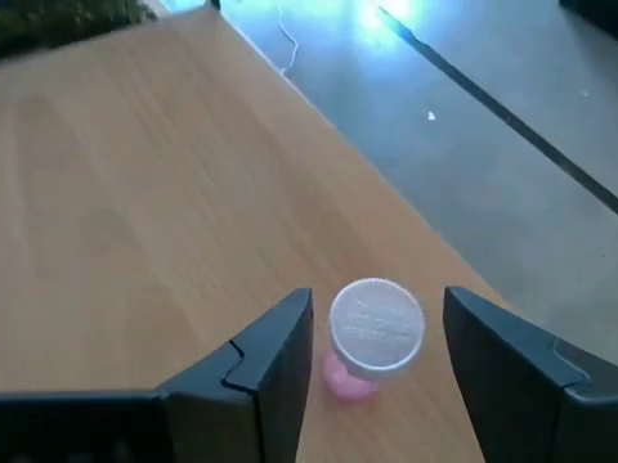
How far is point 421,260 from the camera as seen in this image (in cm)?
19.4

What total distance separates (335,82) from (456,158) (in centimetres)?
56.8

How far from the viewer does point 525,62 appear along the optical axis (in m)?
1.79

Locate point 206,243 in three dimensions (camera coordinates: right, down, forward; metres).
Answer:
(-0.045, 0.006, 0.193)

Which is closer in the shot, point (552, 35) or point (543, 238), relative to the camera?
point (543, 238)

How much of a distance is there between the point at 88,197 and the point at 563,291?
137.4 centimetres

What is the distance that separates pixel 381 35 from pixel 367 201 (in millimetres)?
1860

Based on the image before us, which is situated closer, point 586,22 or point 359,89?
point 359,89

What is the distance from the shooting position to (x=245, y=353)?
0.230 ft

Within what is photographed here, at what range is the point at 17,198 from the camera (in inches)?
7.86

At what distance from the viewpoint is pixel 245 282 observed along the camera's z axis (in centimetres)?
18.4

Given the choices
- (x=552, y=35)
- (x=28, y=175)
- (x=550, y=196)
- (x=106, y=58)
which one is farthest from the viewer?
(x=552, y=35)

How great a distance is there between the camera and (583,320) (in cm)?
118.2

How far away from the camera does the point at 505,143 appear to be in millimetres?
1530

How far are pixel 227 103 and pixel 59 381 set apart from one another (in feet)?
0.51

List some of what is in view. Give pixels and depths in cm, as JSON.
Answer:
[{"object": "pink medicine bottle", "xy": [375, 327], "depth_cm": 11.1}]

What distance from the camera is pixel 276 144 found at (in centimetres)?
22.4

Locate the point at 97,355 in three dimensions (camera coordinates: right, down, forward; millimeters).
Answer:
(-81, 48, 167)
